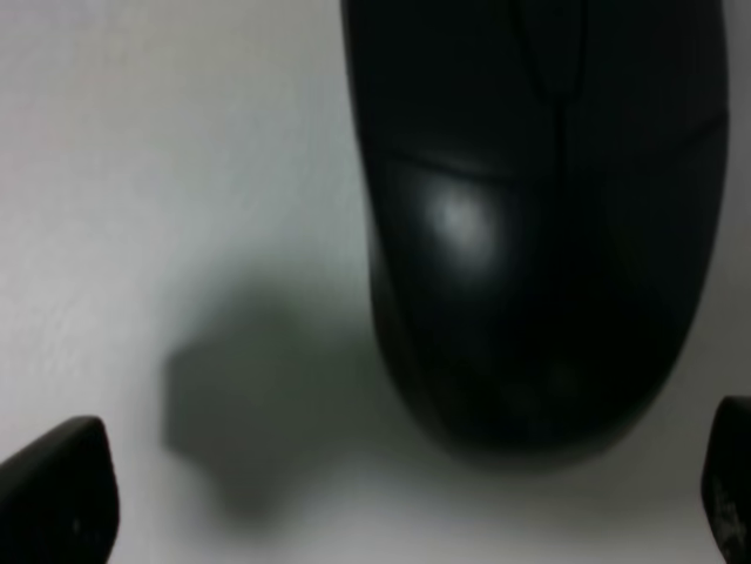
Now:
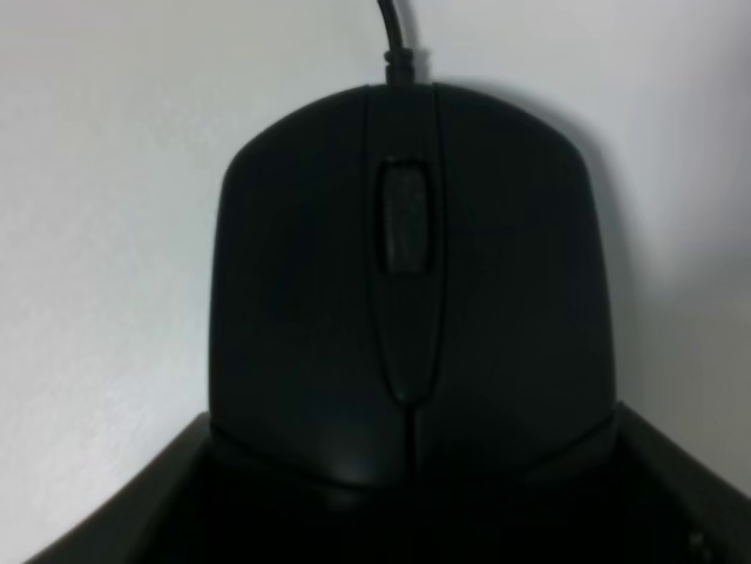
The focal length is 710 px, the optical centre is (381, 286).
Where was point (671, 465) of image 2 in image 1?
on the gripper
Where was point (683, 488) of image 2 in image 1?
on the gripper
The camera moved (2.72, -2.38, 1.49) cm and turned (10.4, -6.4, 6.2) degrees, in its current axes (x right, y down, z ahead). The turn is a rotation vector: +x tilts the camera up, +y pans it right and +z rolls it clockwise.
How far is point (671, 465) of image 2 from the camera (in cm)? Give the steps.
Same point in image 1: it moves with the camera, so can't triangulate
Depth: about 10.1 cm
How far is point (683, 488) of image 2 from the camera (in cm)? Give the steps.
Same point in image 1: it moves with the camera, so can't triangulate
Depth: about 9.7 cm
